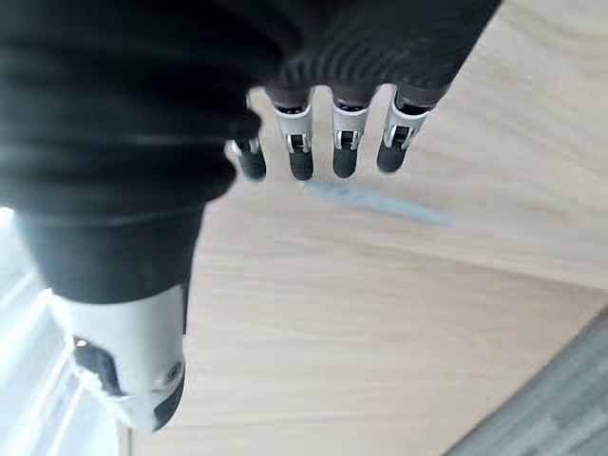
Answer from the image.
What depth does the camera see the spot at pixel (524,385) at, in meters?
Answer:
Maybe 0.669 m.
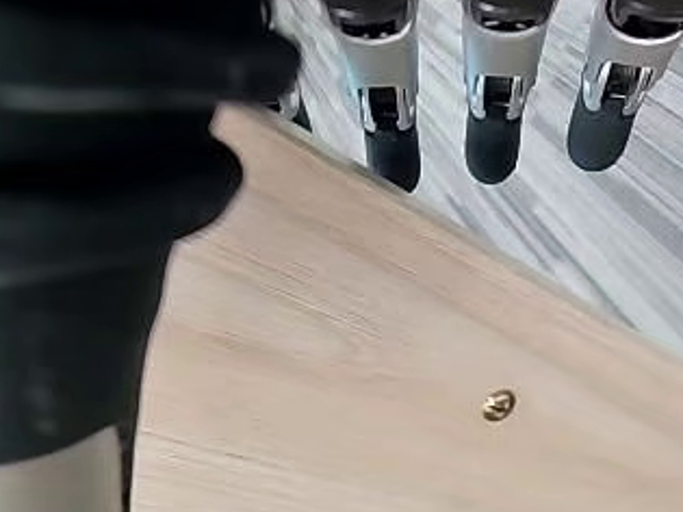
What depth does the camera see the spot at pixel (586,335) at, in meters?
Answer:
Maybe 0.194 m.
